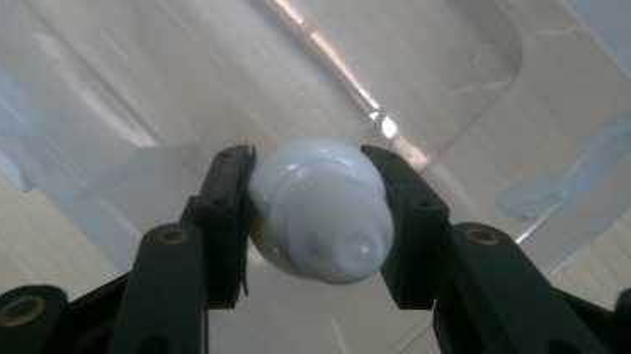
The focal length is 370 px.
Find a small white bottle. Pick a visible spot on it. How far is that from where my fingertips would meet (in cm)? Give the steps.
Where the fingertips would meet: pixel (298, 178), depth: about 11.2 cm
Small white bottle: pixel (324, 225), depth: about 6.6 cm
Forward = object depth - fingertip depth = 6.6 - 11.2 = -4.6 cm
Right of the fingertips: about 0.1 cm
Down from the fingertips: about 0.5 cm
Distance = sqrt(forward^2 + right^2 + down^2) = sqrt((-4.6)^2 + 0.1^2 + 0.5^2) = 4.6 cm
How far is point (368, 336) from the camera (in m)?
0.203
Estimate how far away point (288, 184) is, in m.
0.076
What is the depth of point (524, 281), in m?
0.057
